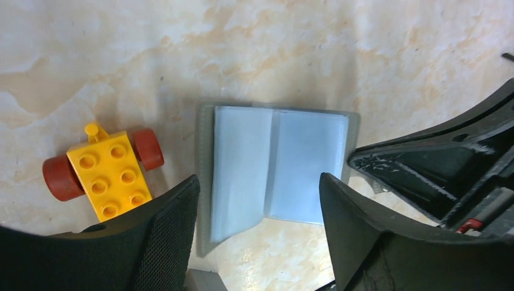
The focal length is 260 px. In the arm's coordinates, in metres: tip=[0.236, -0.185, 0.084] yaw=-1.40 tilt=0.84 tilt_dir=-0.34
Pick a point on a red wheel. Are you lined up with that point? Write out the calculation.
Red wheel: at (63, 184)
Spot straight below the gripper: (233, 164)
Gap right in the image ≈ -0.100 m
Gap up in the image ≈ -0.002 m
Image right, in the arm's axes = (cos(yaw), sin(yaw)) = (cos(-1.40), sin(-1.40)) = (0.170, -0.985)
Image up, in the arm's axes = (-sin(yaw), cos(yaw)) = (0.985, 0.170)
Move = gap right × image right + gap up × image up = -0.100 × (0.170, -0.985) + (-0.002) × (0.985, 0.170) = (-0.019, 0.098) m
Goal = tip + move = (0.236, -0.185) + (-0.019, 0.098) = (0.217, -0.087) m
Length of the move = √((-0.019)² + 0.098²) = 0.100 m
Lined up (within 0.02 m)? 0.100 ≥ 0.02, so no
